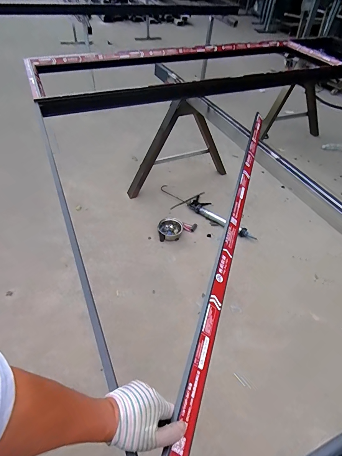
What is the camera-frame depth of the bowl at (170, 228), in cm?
193.9
